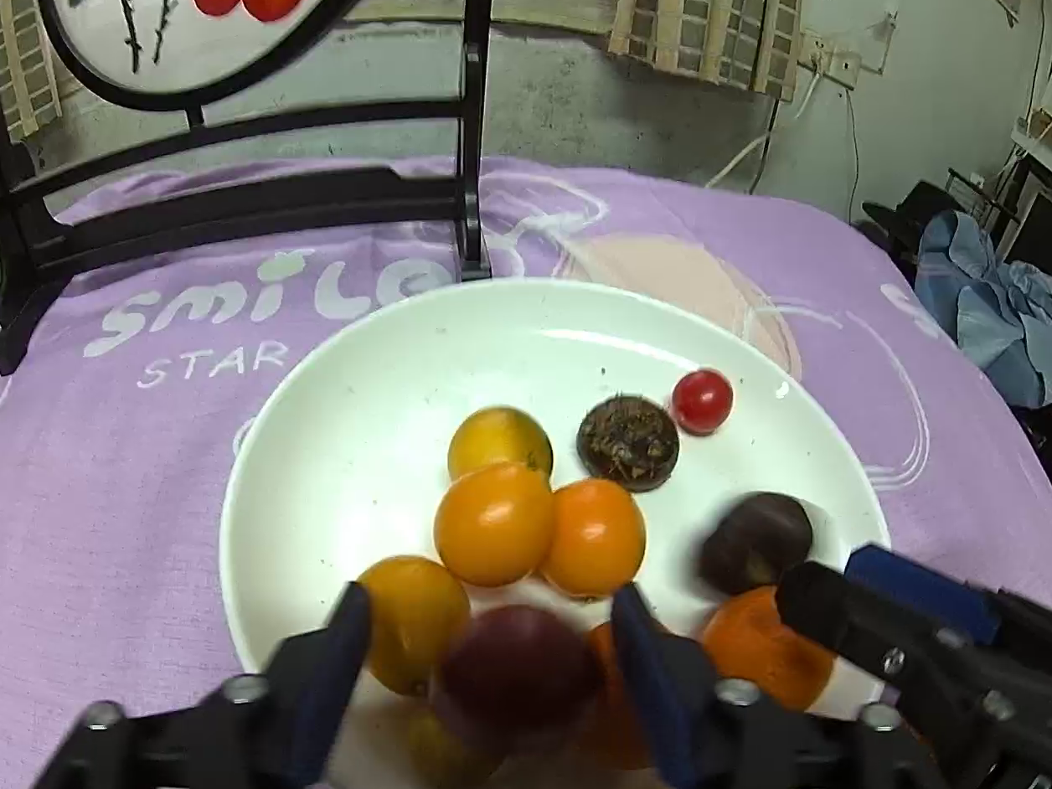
teleop here, will the orange @ [496, 518] fit between the pads at 8 cm open? Answer yes or no.
yes

The orange @ [496, 518] or the red tomato @ [700, 401]: which one is nearer the camera?
the orange

What distance separates the dark brown fruit @ [626, 435] from the red tomato @ [700, 401]? Roughly is fine.
about 5 cm

